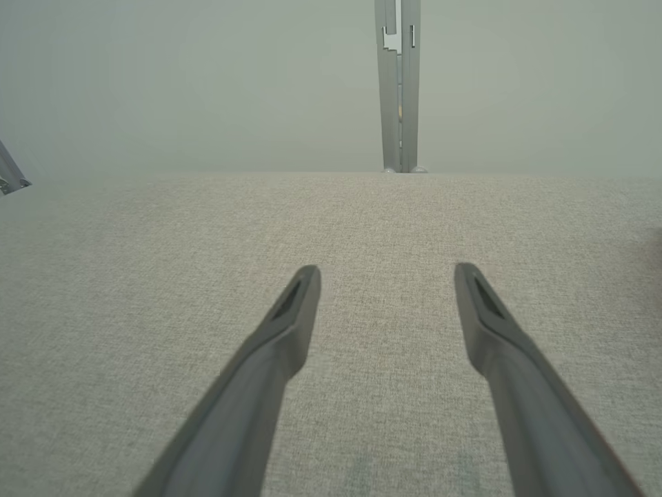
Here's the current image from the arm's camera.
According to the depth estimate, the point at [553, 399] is 5.8 cm from the camera.
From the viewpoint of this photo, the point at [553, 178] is 36.9 cm away.
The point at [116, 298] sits 27.9 cm from the camera.
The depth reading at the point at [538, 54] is 55.0 cm.
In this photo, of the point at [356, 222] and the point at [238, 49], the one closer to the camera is the point at [356, 222].
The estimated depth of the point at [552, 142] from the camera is 62.6 cm.
